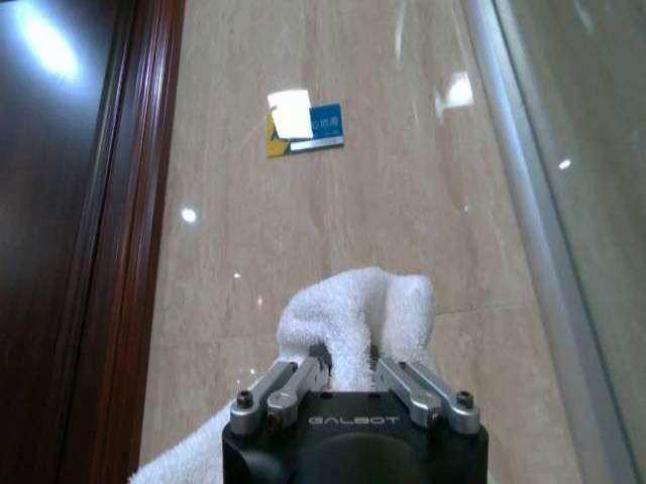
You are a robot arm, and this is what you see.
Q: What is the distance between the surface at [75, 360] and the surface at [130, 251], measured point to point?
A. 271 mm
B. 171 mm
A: B.
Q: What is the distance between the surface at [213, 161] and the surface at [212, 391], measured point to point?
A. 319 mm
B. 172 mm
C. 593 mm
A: A.
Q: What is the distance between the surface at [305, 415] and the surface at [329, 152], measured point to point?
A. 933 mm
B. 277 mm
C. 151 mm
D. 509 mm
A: D.
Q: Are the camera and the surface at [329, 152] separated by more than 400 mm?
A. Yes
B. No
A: A.
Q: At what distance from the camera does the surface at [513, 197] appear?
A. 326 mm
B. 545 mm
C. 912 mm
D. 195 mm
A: B.
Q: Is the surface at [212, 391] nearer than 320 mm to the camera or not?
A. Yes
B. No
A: B.
